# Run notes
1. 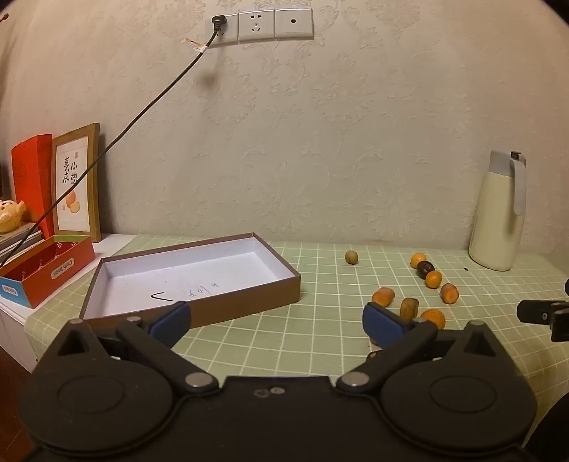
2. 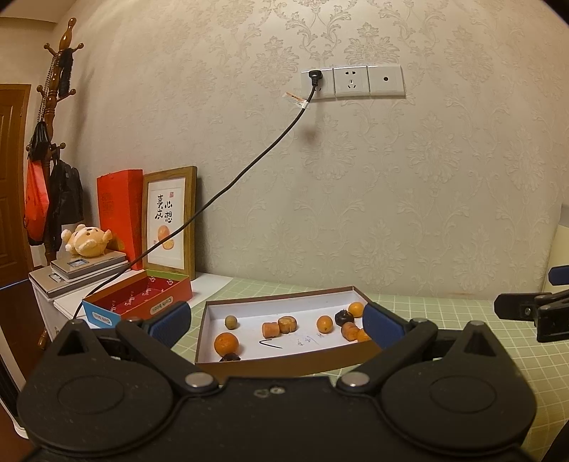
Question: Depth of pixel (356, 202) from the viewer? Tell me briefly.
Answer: The z-distance from the camera to pixel (356, 202) is 25 inches.

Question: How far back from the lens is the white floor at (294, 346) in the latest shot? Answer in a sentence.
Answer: From the lens, the white floor at (294, 346) in the latest shot is about 17 inches away.

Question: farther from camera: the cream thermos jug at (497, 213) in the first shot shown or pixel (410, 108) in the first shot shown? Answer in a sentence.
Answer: Out of the cream thermos jug at (497, 213) in the first shot shown and pixel (410, 108) in the first shot shown, the one further from the camera is pixel (410, 108) in the first shot shown.

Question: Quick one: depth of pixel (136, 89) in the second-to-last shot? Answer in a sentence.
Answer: Measured from the camera, pixel (136, 89) in the second-to-last shot is 22 inches away.

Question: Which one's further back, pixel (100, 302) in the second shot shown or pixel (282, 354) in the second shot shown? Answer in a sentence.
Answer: Seen from the camera, of pixel (100, 302) in the second shot shown and pixel (282, 354) in the second shot shown the further one is pixel (100, 302) in the second shot shown.

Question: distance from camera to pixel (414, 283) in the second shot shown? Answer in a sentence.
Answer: The estimated depth of pixel (414, 283) in the second shot shown from the camera is 24 inches.

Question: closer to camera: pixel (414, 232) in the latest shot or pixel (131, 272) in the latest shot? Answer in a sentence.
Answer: Between pixel (414, 232) in the latest shot and pixel (131, 272) in the latest shot, the one closer to the camera is pixel (414, 232) in the latest shot.

